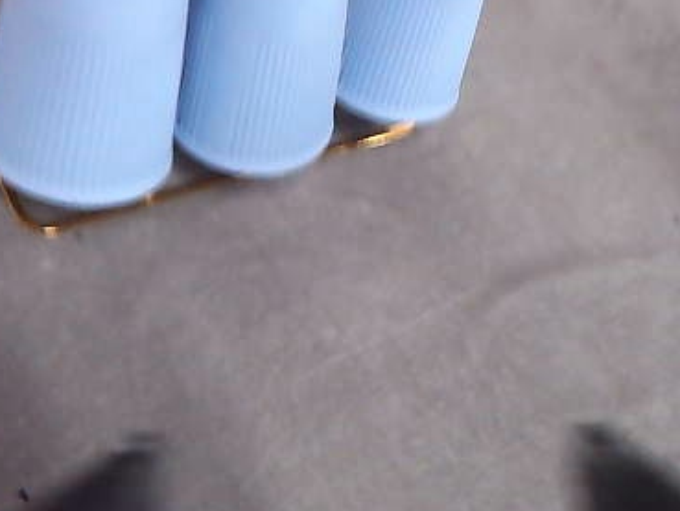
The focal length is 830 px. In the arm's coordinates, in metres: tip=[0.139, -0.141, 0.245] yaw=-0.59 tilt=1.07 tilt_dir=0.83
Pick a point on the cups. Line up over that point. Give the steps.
Cups: at (262, 19)
Spot straight below the gripper: below the picture
Gap right in the picture ~ -0.019 m
Gap up in the picture ~ 0.227 m
Picture right, in the arm's axes = (cos(yaw), sin(yaw)) = (cos(-0.59), sin(-0.59)) = (0.831, -0.556)
Picture up, in the arm's axes = (-sin(yaw), cos(yaw)) = (0.556, 0.831)
Move = gap right * picture right + gap up * picture up = -0.019 * (0.831, -0.556) + 0.227 * (0.556, 0.831) = (0.110, 0.199) m
Target = tip + move = (0.139, -0.141) + (0.110, 0.199) = (0.249, 0.058) m
Distance to move = sqrt(0.110**2 + 0.199**2) = 0.227 m
Lined up before moving (within 0.02 m)? 0.227 >= 0.02, so no
